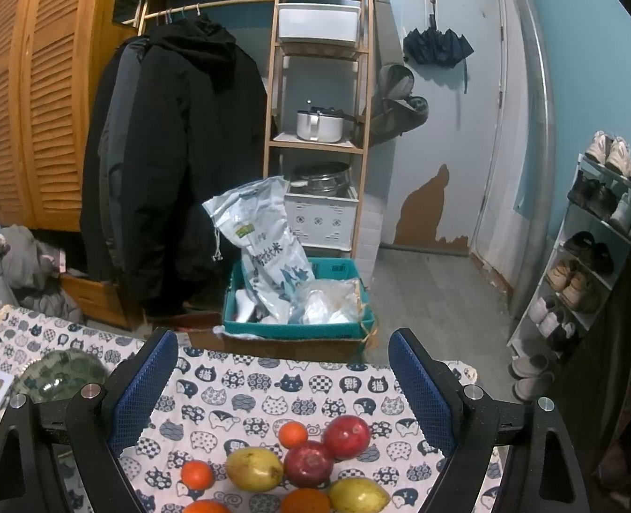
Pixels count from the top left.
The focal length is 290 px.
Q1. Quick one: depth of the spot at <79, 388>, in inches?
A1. 14.4 inches

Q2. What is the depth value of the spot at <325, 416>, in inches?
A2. 16.9 inches

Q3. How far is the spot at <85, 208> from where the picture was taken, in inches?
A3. 24.3 inches

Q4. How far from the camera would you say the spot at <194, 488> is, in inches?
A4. 10.4 inches

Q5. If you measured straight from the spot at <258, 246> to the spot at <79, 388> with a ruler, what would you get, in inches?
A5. 20.1 inches

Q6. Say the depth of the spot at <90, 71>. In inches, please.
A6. 19.3 inches

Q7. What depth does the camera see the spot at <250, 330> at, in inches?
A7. 24.5 inches

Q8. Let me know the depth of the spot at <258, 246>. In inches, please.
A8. 26.5 inches

